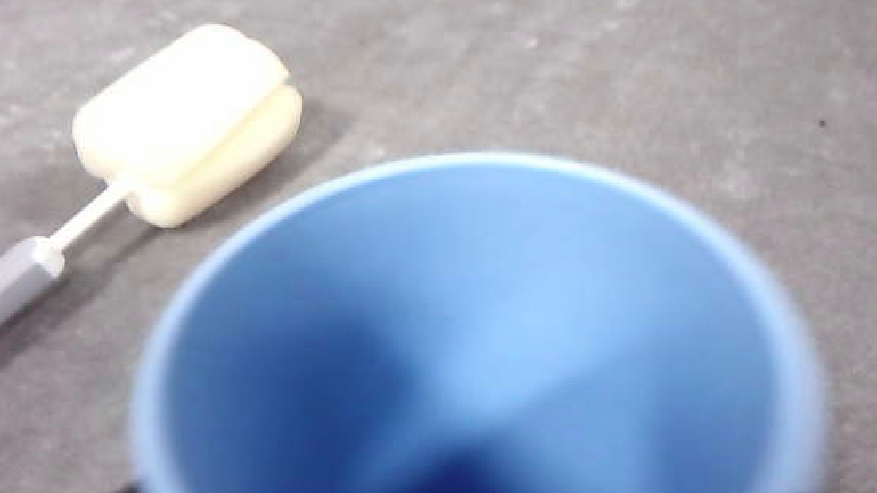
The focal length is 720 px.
Input: If the handle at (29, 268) were turned to face the cup, would it be facing to the left or right in the photo?
1. left 2. right
Output: 2. right
Input: Making a collage where they overlap and the real depth order is kept, which of the cup or the handle goes behind?
1. the handle 2. the cup
Output: 1. the handle
Input: If this image is rotated 90 degrees counterclockwise, would the handle end up below or above the gripper?
1. below 2. above
Output: 1. below
